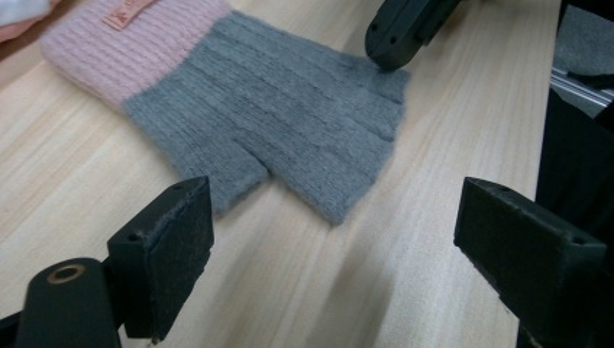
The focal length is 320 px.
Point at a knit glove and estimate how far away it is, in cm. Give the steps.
Location: (254, 105)
Endpoints: (44, 37), (378, 169)
Size in the image = √((378 − 44)² + (169 − 37)²) = 359 px
Physical size ≈ 17.5 cm
Depth = focal length × physical size ÷ size in the image = 320 × 17.5 ÷ 359 = 15.6 cm
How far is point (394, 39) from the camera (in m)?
0.141
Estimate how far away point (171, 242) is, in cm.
7.0
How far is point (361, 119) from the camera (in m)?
0.157
